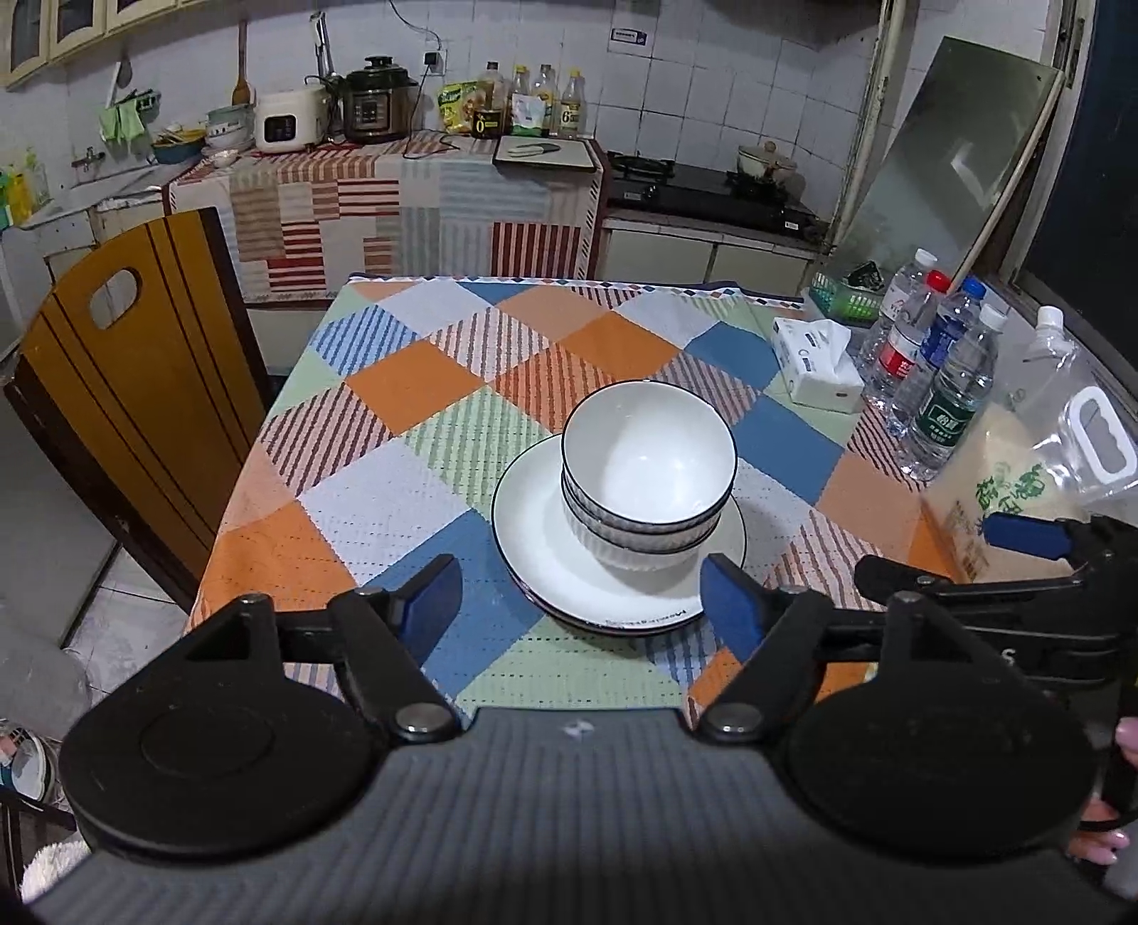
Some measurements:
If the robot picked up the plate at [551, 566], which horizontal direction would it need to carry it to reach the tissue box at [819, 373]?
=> Right
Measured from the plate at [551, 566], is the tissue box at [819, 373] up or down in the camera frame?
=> Up
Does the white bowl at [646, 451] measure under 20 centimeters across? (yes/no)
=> Yes
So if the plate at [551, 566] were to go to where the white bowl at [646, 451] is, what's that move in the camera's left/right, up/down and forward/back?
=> Right 6.7 centimeters, up 8.7 centimeters, back 3.0 centimeters
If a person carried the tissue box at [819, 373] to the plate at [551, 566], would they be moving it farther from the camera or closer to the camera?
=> Closer
